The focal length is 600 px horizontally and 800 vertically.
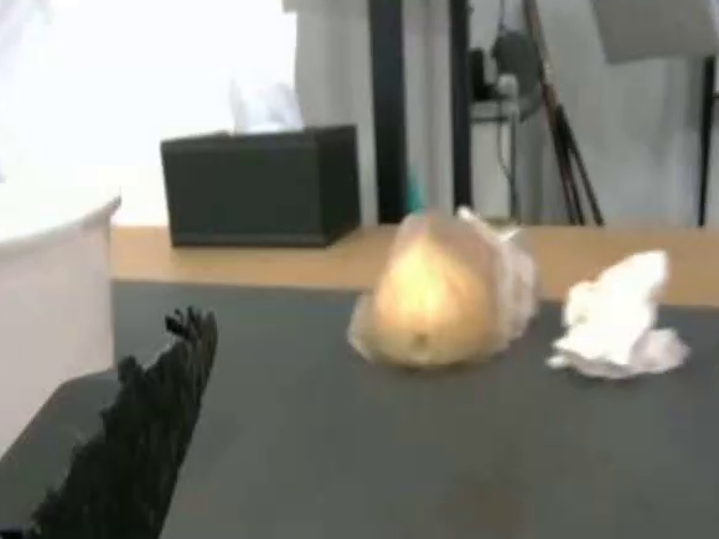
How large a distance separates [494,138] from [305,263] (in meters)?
1.246

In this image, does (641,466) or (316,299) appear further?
(316,299)

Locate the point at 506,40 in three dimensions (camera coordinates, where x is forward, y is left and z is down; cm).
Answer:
(242.1, -58.8, -68.3)

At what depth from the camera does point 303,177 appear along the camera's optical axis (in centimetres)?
69.3

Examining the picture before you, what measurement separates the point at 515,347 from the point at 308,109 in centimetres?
52.0

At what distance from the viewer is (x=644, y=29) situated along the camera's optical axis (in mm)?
1642

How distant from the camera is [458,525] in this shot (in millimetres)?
257

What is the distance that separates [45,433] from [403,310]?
11.15 inches

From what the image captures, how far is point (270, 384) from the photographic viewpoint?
0.388m

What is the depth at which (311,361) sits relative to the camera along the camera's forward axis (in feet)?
1.358

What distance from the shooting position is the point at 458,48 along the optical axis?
1378mm

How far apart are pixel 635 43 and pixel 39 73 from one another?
1506mm

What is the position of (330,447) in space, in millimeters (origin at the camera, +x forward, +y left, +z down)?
(320, 15, 71)

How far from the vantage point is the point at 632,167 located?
261.3 cm

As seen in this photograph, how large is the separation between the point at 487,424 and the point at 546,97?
2409 mm

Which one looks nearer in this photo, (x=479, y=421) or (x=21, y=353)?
(x=21, y=353)

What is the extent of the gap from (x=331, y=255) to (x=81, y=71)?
0.472 meters

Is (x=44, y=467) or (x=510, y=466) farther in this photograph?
(x=510, y=466)

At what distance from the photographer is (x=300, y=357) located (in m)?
0.419

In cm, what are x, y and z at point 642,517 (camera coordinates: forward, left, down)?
(24.4, -12.2, 8.0)

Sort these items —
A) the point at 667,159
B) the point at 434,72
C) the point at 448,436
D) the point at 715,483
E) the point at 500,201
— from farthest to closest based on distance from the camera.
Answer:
the point at 667,159 > the point at 500,201 > the point at 434,72 > the point at 448,436 > the point at 715,483

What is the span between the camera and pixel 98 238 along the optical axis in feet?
1.000

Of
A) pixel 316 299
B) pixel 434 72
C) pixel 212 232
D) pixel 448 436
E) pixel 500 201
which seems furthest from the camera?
pixel 500 201
